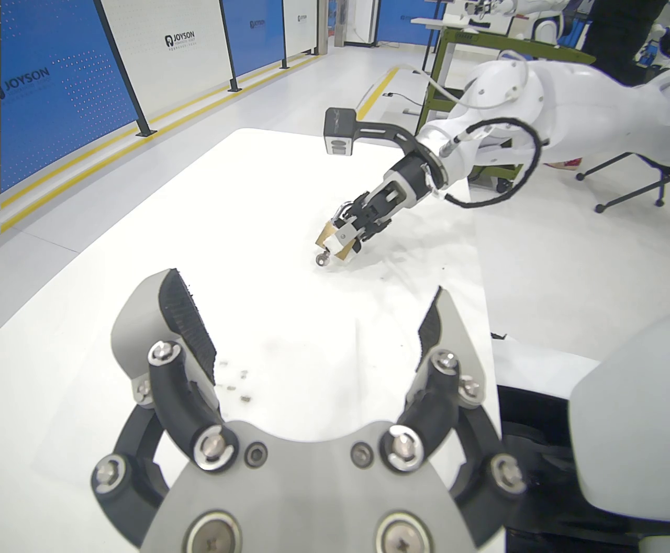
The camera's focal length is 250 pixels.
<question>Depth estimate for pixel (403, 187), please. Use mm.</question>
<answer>278</answer>
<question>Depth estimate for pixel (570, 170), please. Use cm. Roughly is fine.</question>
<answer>196</answer>
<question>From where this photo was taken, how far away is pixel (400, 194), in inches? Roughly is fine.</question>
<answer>11</answer>
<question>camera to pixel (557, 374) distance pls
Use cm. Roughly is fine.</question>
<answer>51</answer>
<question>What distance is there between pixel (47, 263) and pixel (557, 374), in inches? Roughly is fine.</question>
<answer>82</answer>
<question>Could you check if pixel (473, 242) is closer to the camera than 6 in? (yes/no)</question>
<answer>no</answer>
